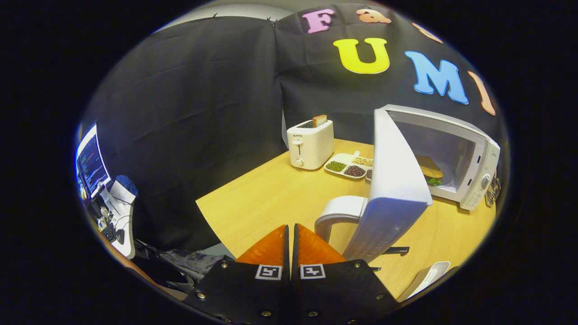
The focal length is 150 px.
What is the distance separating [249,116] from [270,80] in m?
0.338

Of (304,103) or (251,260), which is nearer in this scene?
(251,260)

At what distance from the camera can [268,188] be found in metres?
0.447

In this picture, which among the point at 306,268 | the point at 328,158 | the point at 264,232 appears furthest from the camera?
the point at 328,158

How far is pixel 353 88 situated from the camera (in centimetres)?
64.5

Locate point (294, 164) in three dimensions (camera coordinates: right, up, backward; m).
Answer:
(0.007, 0.016, -0.538)

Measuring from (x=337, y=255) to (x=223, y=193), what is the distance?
44.6 cm

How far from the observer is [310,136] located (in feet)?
1.498

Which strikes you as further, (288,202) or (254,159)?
(254,159)

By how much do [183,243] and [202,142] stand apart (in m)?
0.807

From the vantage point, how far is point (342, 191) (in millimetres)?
399

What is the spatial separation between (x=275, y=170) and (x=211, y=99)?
0.572 metres

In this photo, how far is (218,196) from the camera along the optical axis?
0.430 m

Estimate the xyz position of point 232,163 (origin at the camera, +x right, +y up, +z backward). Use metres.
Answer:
(-0.367, 0.036, -0.849)

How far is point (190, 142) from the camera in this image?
2.048 feet

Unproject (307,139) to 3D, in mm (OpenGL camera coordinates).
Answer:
(48, 107, -461)

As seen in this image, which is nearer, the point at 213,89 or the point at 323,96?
the point at 213,89

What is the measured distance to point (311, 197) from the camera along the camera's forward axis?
393 millimetres

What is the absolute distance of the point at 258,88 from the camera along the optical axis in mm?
796

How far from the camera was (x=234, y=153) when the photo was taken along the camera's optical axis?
83.8 cm

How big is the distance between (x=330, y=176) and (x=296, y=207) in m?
0.185

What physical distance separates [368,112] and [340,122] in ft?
0.618

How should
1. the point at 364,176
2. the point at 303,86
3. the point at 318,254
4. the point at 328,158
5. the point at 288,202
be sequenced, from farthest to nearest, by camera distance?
the point at 303,86 > the point at 328,158 > the point at 364,176 > the point at 288,202 > the point at 318,254
